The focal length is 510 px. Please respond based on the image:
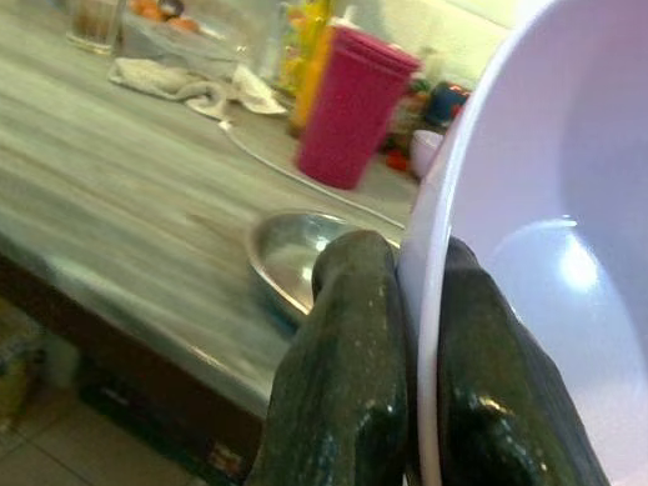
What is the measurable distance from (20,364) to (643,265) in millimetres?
1024

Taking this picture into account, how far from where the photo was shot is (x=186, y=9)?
83.9 centimetres

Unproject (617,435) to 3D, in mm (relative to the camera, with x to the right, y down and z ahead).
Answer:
(76, 50, 130)

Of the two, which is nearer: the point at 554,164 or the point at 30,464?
the point at 554,164

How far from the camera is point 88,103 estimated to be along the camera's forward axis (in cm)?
51.6

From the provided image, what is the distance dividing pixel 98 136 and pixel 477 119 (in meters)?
0.451

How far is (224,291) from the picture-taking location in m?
0.325

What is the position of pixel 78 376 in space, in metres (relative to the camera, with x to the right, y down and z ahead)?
(-0.474, 0.257, 1.004)

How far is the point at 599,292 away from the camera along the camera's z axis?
0.133 m

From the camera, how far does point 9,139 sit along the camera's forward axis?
1.283 ft

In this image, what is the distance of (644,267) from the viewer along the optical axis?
0.134 metres

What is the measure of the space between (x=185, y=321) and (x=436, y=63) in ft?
2.190

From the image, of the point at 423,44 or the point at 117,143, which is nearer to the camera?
the point at 117,143

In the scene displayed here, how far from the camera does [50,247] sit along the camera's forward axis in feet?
0.985

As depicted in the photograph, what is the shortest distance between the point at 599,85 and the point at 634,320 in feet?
0.216

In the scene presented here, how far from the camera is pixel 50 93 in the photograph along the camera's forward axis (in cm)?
50.1

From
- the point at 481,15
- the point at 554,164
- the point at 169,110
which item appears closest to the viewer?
the point at 554,164

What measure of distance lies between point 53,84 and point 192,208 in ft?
0.819

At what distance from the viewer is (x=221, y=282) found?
33.2 cm

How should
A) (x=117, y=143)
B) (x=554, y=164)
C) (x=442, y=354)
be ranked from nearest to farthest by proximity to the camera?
(x=442, y=354) → (x=554, y=164) → (x=117, y=143)

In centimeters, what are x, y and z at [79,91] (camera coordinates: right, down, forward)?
(-25.5, -15.8, 53.5)

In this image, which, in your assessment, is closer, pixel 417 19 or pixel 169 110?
pixel 169 110

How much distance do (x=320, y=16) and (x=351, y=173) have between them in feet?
1.217
